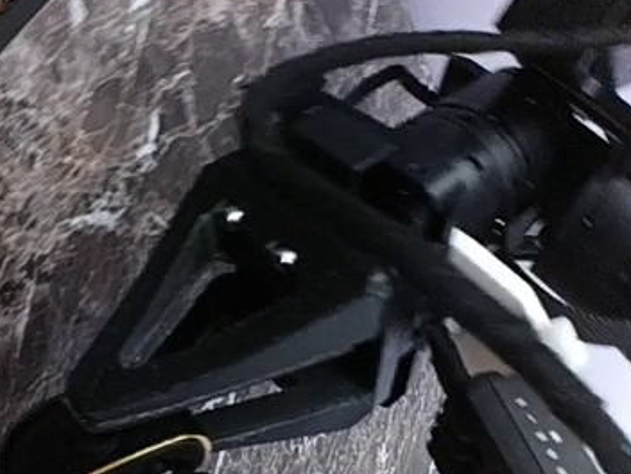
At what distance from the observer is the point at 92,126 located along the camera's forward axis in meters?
0.252

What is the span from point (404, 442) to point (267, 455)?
25.0cm

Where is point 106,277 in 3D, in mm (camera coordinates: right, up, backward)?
(-92, -18, -259)

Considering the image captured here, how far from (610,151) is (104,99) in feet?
0.685

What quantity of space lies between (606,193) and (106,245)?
20.3 centimetres

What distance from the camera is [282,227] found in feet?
0.515

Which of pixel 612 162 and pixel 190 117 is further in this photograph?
pixel 190 117

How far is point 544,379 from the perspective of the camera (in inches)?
5.00

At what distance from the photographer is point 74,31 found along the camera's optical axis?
24.1 cm

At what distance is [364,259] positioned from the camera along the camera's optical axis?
14.7cm

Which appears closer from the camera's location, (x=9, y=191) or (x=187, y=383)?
(x=187, y=383)

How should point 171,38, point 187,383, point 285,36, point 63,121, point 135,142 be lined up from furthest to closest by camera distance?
1. point 285,36
2. point 171,38
3. point 135,142
4. point 63,121
5. point 187,383

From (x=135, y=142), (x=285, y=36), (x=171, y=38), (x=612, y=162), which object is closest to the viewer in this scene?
(x=612, y=162)

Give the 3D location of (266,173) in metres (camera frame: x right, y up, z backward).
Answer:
(-0.013, 0.017, -0.163)

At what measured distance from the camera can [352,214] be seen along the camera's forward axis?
151mm

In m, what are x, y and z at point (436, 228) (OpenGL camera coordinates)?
(0.031, 0.002, -0.154)

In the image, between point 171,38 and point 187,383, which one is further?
point 171,38

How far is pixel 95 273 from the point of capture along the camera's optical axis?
0.830 ft

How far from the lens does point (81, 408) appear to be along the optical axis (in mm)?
135

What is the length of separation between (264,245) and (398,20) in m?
0.493

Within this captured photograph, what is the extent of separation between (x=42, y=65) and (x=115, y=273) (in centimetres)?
9.7

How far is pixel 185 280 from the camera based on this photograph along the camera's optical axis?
0.163 meters
